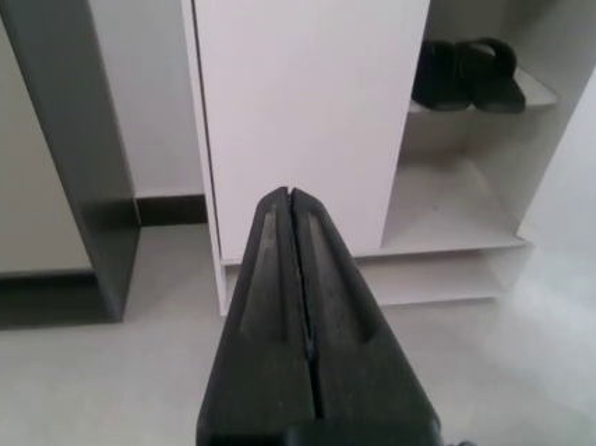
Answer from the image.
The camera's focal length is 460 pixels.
depth of the point at (x=73, y=46)
[1] 0.765 metres
[2] 0.456 metres
2
Seen from the camera, which is farther off, the point at (x=586, y=220) or the point at (x=464, y=163)?
[1] the point at (x=464, y=163)
[2] the point at (x=586, y=220)
1
Between the point at (x=464, y=163) and the point at (x=110, y=331), how far is it?
[1] 0.139 metres
[2] 0.218 metres
[3] 0.340 metres
[4] 0.530 metres
4
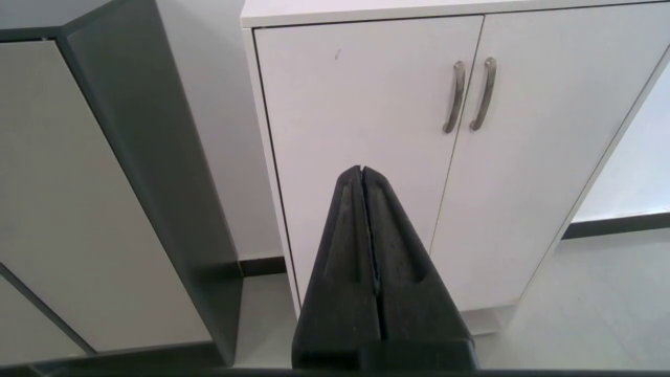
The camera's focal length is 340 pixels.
depth of the point at (x=39, y=203)
[1] 0.344 metres
[2] 0.644 metres
1
Seen from the camera, which is farther off, the point at (x=637, y=18) or the point at (x=638, y=290)?
[1] the point at (x=637, y=18)
[2] the point at (x=638, y=290)
2
Between the point at (x=312, y=94) and the point at (x=637, y=18), how far is it?
[1] 0.289 metres
[2] 0.591 metres
1
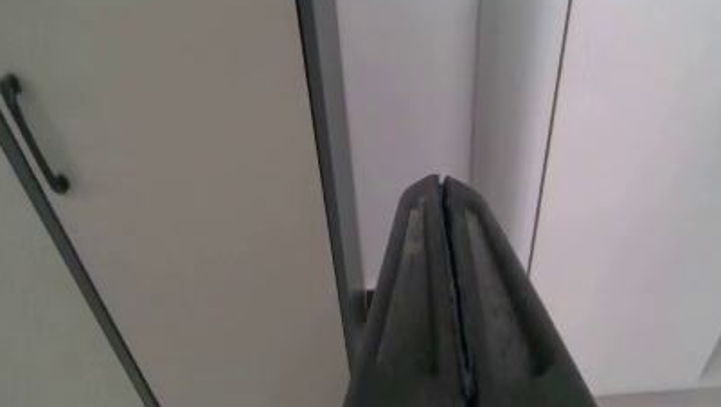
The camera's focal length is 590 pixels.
depth of the point at (x=51, y=9)
[1] 0.318 metres
[2] 0.673 metres
1
Seen from the camera, which is farther off, the point at (x=317, y=20) or the point at (x=694, y=310)?
[1] the point at (x=317, y=20)
[2] the point at (x=694, y=310)
2
Between the point at (x=317, y=20) and the point at (x=72, y=85), how far is it?
[1] 0.102 metres
[2] 0.143 metres
2
